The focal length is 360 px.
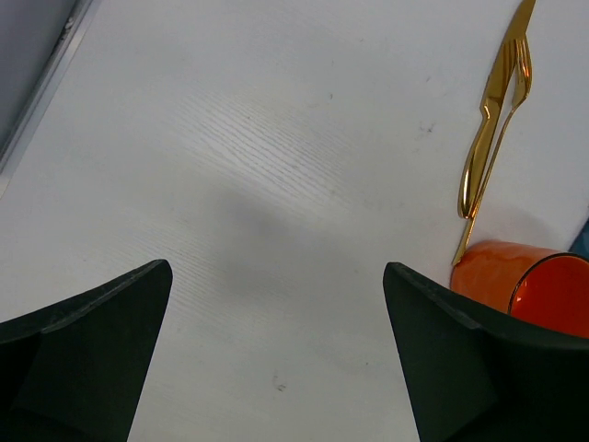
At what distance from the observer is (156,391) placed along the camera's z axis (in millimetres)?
322

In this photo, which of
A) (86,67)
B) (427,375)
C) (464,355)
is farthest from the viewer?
(86,67)

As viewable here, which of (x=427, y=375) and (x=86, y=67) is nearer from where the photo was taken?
(x=427, y=375)

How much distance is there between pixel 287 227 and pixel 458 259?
16.7cm

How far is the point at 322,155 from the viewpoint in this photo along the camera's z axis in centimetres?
31.5

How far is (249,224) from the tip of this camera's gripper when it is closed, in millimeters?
169

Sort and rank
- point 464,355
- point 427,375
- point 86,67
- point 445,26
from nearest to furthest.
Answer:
1. point 464,355
2. point 427,375
3. point 86,67
4. point 445,26

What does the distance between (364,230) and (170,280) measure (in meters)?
0.214

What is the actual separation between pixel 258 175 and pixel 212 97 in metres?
0.075

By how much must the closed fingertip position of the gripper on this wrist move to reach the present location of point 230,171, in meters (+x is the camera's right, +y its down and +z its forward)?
(-0.046, -0.064, 0.158)

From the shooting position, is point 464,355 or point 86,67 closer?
point 464,355

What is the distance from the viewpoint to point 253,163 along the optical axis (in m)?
0.309

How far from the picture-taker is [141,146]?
0.296m

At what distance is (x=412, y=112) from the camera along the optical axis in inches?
12.63

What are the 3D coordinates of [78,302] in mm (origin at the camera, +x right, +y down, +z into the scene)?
(-58, 21, 97)

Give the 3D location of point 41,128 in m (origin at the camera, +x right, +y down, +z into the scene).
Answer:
(-0.200, -0.079, 0.285)

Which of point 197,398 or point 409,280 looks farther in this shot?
point 197,398

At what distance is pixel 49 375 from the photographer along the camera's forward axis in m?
0.075

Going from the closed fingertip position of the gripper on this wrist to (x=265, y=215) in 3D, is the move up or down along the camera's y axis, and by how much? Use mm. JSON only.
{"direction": "up", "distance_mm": 27}

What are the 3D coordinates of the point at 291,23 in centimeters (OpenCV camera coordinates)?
(0.0, -17.0, 29.9)

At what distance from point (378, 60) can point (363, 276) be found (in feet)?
0.632

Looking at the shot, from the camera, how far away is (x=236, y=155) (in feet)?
1.004

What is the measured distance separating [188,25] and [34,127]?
14.9cm

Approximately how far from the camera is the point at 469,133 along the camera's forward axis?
330mm

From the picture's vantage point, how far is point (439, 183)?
0.332 meters

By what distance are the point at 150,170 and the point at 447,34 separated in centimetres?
28.6

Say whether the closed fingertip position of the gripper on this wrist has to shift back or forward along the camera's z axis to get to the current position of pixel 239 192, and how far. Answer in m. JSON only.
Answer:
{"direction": "forward", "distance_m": 0.161}
